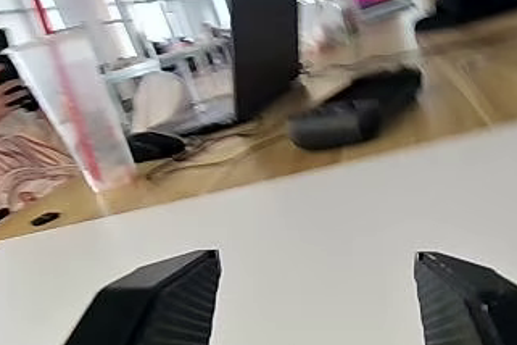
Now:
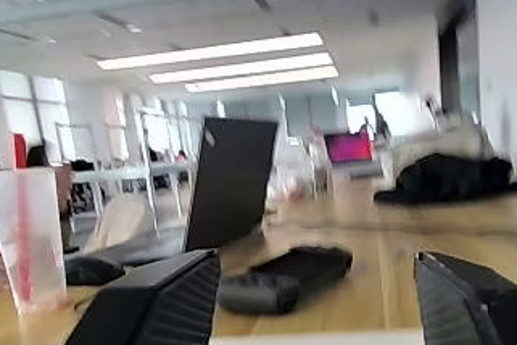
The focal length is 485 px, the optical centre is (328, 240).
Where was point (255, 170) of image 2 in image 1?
[282, 14]
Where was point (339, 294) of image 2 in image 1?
[417, 114]
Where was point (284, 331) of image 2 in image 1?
[376, 151]
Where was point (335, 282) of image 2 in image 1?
[409, 106]
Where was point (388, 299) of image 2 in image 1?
[478, 102]
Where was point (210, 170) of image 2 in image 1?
[242, 12]
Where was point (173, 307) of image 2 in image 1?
on the gripper
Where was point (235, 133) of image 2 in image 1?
out of view
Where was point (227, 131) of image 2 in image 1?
out of view
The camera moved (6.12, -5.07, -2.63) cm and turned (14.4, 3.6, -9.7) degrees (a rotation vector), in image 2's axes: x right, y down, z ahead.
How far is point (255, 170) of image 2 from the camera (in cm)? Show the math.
Match in image 1: (282, 14)
Lens distortion: small
Without the rotation = (282, 14) rotated by (-14.4, -3.6, 9.7) degrees = (282, 142)
Parallax in y = 142 - 170 = -28 px
Pixels from centre = 142 - 240 = -98 px
Depth = (focal length · move down - pixels from centre · move ahead) / parallax = (485 · (-5.07) - (-98) · (-2.63)) / (-28) = (-2458.95 - 257.74) / (-28) = -2716.69 / (-28) = 97.0 cm
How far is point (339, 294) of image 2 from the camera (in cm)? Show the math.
Match in image 1: (417, 114)
Lens distortion: small
Without the rotation = (417, 114) rotated by (-14.4, -3.6, 9.7) degrees = (393, 252)
Parallax in x = 393 - 339 = 54 px
Pixels from centre = 393 - 328 = 65 px
Depth = (focal length · move right - pixels from centre · move ahead) / parallax = (485 · 6.12 - 65 · (-2.63)) / 54 = (2968.2 - (-170.95)) / 54 = 3139.15 / 54 = 58.1 cm
